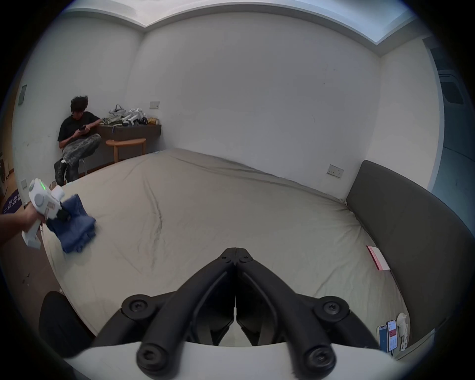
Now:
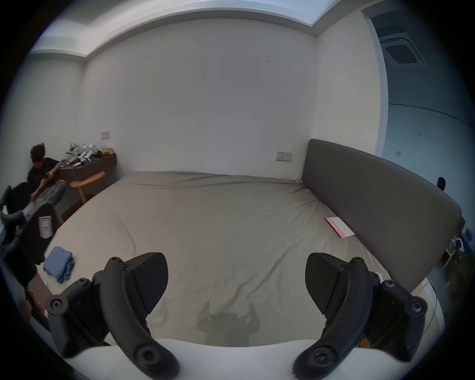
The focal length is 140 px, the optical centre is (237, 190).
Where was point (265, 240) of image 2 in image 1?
[312, 255]
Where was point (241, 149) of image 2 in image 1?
[294, 152]
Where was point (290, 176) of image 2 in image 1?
[335, 193]
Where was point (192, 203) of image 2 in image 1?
[237, 194]
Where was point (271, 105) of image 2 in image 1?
[333, 115]
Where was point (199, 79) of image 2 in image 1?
[265, 71]
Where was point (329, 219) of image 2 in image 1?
[370, 248]
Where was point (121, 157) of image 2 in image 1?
[166, 130]
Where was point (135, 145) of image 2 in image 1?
[184, 122]
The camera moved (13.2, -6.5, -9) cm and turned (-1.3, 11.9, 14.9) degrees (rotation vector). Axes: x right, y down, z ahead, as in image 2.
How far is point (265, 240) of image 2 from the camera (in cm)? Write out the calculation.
Same point in image 1: (312, 255)
Lens distortion: too large to triangulate
Estimated depth ≈ 65.9 cm
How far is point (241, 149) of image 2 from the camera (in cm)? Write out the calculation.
Same point in image 1: (294, 152)
Lens distortion: too large to triangulate
Estimated depth ≈ 138.1 cm
